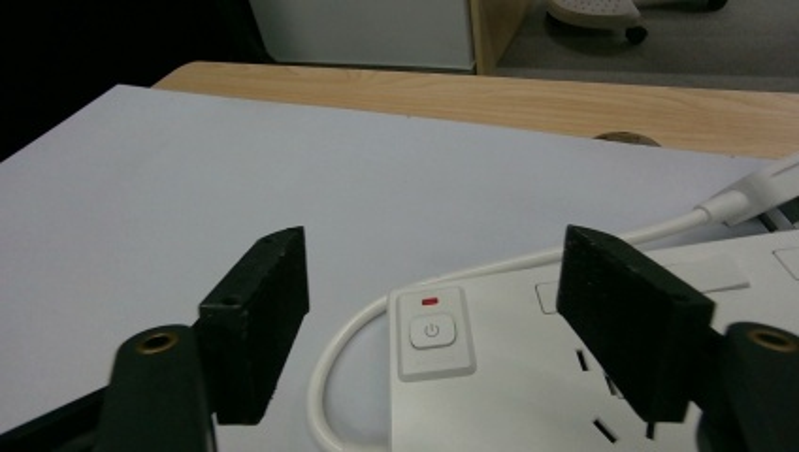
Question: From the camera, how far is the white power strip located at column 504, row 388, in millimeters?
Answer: roughly 142 millimeters

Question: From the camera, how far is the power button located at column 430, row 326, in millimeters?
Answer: roughly 162 millimeters

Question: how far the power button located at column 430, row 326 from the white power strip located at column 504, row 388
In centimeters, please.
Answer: roughly 4 centimeters

